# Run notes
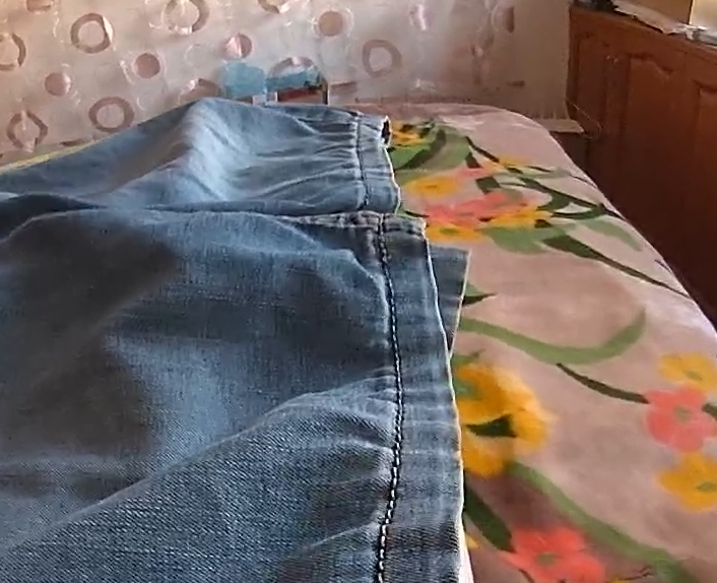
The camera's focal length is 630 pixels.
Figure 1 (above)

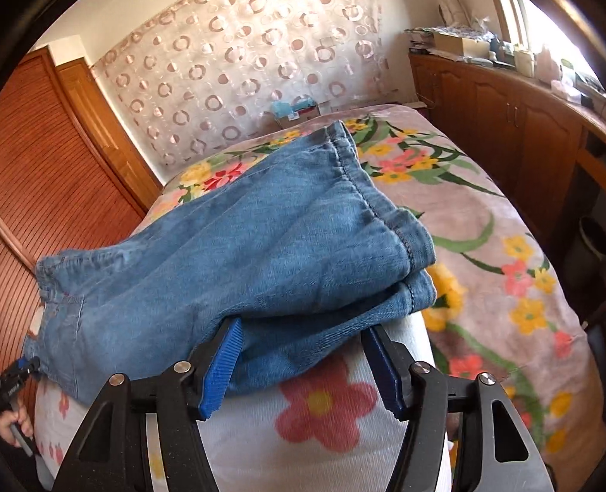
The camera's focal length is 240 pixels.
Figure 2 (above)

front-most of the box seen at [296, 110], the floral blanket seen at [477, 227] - The floral blanket.
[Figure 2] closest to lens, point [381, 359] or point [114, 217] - Point [381, 359].
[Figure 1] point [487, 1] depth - 1.9 m.
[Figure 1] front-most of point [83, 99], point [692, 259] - Point [692, 259].
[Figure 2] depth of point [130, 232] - 1.1 m.
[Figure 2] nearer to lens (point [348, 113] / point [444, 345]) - Point [444, 345].
